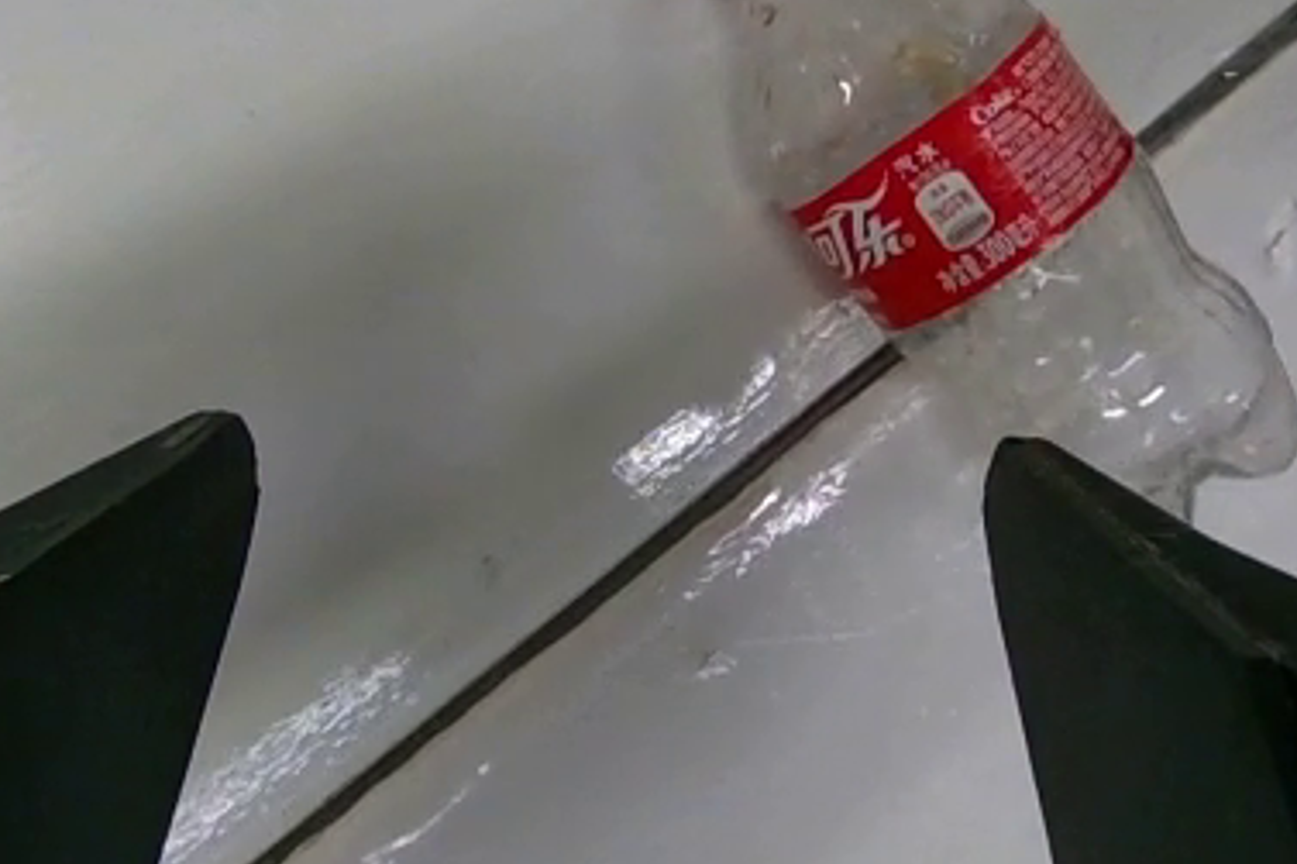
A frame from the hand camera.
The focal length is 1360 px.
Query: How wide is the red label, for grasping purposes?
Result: 0.03m
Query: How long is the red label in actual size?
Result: 0.06m
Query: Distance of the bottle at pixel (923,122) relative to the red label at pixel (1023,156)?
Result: 0.02m
